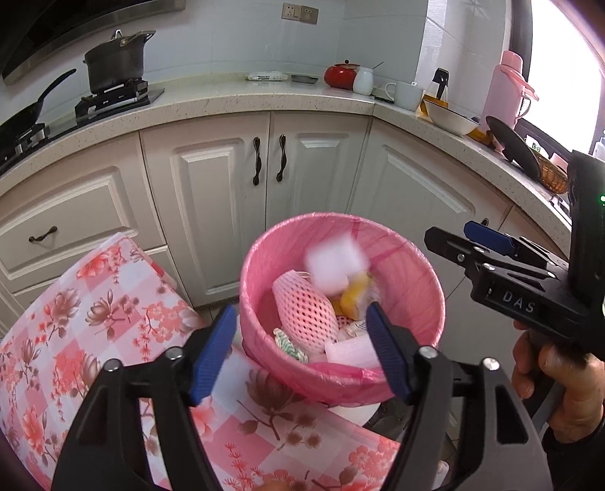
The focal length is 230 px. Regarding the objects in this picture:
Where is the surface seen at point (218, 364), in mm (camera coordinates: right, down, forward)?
(-35, 49, 85)

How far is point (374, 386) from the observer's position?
16.6 cm

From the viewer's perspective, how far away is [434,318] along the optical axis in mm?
226

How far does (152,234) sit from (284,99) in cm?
46.3

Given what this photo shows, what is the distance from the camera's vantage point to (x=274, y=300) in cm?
33.4

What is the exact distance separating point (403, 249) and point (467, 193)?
0.829ft

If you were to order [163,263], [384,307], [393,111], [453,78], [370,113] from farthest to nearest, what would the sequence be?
[453,78] → [163,263] → [370,113] → [393,111] → [384,307]

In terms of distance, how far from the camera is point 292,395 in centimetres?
20.9

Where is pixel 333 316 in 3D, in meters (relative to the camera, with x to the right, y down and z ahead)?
(0.045, 0.096, 0.315)

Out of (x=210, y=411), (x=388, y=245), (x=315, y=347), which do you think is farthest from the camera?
(x=388, y=245)

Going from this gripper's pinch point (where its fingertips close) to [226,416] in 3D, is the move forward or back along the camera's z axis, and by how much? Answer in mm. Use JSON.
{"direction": "forward", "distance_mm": 51}

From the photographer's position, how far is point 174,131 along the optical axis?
386 mm

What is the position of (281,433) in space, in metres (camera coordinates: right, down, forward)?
(-0.019, 0.184, 0.177)

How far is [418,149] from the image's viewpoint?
0.472 m

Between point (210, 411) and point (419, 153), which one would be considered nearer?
point (210, 411)

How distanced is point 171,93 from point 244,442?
766mm

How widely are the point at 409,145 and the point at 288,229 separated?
1.340ft

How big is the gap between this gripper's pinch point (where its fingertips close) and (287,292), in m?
0.178

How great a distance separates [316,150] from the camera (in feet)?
1.923

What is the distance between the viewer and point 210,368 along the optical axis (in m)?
0.076

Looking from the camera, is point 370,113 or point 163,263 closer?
point 370,113

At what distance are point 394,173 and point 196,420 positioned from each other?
65.5 cm

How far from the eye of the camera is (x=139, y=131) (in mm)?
344

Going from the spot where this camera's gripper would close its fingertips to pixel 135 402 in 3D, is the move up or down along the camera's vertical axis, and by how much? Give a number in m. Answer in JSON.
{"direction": "down", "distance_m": 0.022}

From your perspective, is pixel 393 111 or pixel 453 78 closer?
pixel 393 111

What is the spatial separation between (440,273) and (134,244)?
674 millimetres

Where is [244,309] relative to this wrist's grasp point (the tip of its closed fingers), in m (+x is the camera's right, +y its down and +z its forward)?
(-0.051, 0.021, 0.071)
